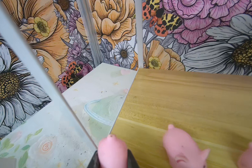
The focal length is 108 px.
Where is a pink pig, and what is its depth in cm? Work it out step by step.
Location: (112, 149)
Opposite edges: (99, 159), (127, 159)
Span in the image = 127 - 99 = 28 px
Physical span ~ 2.0 cm
Distance = focal length * physical span / span in the image = 108 * 2.0 / 28 = 7.7 cm
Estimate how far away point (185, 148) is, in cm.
10.2
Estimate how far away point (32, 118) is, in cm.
43.9
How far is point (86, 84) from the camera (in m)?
0.541
